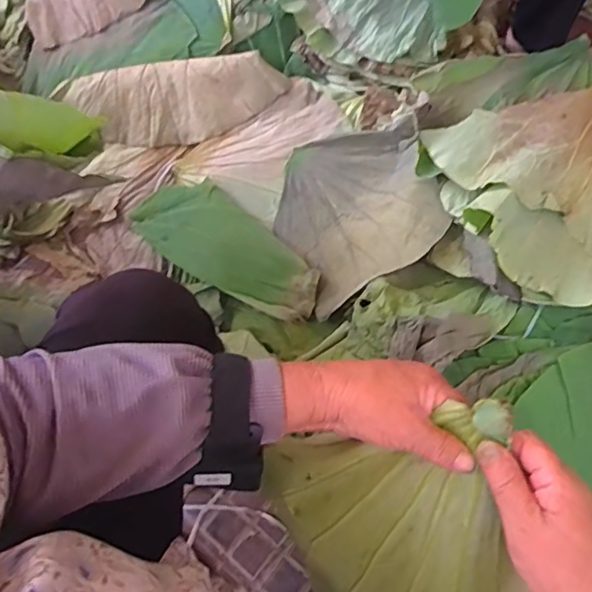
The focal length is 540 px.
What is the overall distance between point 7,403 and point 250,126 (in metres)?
0.641

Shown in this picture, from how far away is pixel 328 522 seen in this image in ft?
1.333

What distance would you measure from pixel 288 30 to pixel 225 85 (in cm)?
15.6

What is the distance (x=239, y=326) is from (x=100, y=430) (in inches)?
19.00

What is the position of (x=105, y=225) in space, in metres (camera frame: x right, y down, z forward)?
(-0.300, -0.114, 0.885)

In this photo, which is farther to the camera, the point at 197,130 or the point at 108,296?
the point at 197,130

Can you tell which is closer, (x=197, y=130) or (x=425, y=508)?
(x=425, y=508)

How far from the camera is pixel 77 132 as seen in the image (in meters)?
0.647

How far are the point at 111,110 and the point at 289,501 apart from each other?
691 millimetres

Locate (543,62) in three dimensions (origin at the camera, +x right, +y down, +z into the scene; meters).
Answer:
(0.354, -0.333, 0.731)

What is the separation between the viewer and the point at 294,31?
2.939 ft

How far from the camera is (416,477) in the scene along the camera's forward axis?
0.359 meters

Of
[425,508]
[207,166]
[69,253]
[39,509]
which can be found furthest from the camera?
[69,253]

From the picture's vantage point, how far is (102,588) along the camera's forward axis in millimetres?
271

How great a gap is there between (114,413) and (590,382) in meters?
0.529

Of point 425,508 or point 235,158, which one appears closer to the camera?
point 425,508

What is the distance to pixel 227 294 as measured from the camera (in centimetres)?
75.9

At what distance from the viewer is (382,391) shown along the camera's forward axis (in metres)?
0.337

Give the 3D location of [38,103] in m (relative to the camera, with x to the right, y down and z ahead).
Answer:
(-0.270, -0.204, 0.590)

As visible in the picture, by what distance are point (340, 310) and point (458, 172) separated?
0.236 meters

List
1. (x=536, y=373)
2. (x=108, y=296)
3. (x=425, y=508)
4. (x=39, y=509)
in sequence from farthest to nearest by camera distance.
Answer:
(x=536, y=373)
(x=108, y=296)
(x=425, y=508)
(x=39, y=509)

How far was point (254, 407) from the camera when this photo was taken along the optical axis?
343mm

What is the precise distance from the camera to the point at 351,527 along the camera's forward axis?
15.55 inches
